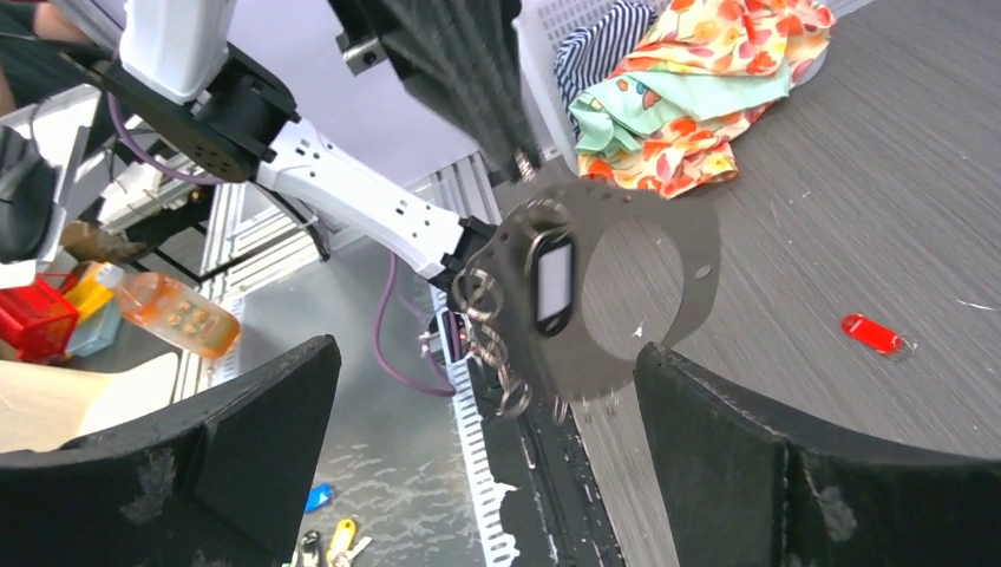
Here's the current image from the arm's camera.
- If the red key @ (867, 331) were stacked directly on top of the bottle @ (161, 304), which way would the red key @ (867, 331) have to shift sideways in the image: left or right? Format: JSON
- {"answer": "left"}
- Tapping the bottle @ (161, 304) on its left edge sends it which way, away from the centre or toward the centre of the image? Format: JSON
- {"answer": "toward the centre"}
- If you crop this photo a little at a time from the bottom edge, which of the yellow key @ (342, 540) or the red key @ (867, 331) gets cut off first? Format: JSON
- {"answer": "the yellow key"}
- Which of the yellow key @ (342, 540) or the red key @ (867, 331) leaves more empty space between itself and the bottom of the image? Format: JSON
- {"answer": "the red key"}
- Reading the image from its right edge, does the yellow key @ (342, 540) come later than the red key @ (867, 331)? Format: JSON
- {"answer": "yes"}
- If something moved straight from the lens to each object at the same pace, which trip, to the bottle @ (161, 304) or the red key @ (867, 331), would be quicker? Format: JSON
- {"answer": "the red key"}
